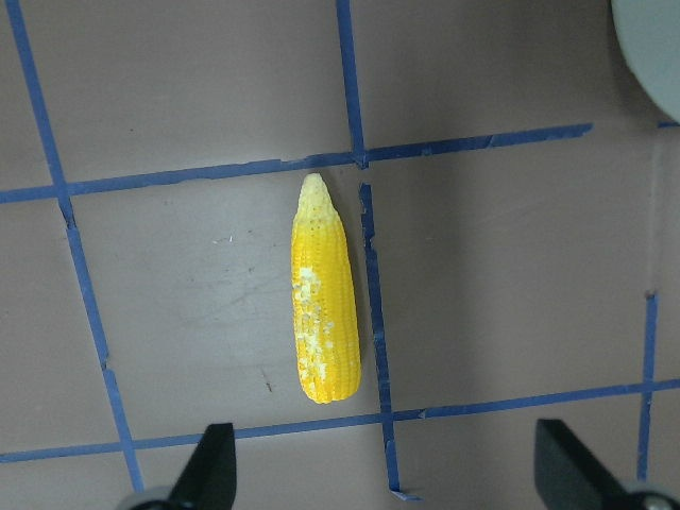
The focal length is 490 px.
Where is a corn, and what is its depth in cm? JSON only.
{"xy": [324, 308], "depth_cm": 38.2}
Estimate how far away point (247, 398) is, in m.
0.45
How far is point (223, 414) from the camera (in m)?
0.45
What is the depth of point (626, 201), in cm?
40.5
